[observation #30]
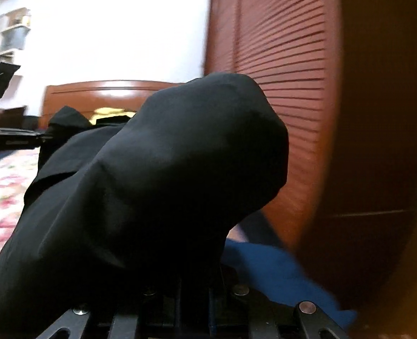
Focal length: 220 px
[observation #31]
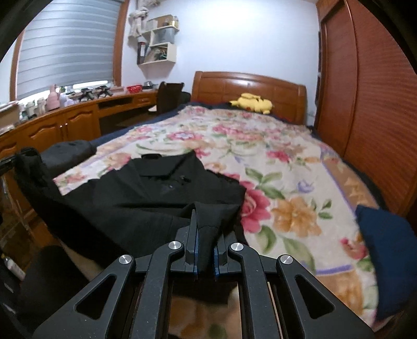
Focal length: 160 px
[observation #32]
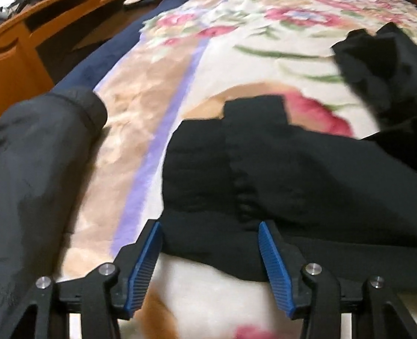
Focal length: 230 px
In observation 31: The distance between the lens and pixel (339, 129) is 0.875 metres.
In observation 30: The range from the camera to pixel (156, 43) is 1.859 metres.
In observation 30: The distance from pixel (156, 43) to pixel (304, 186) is 2.002 metres.
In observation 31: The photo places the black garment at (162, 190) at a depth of 0.416 metres.
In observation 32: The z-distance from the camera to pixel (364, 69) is 0.195 metres.
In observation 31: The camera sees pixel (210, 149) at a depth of 0.735 metres.
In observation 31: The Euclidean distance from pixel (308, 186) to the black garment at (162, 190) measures 0.490 metres.
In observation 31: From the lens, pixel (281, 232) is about 0.313 metres away.
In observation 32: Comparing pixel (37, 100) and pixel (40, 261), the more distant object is pixel (37, 100).
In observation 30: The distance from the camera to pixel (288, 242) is 0.534 metres.
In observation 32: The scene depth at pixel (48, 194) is 0.133 metres.
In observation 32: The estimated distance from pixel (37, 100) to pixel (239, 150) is 0.181 metres.
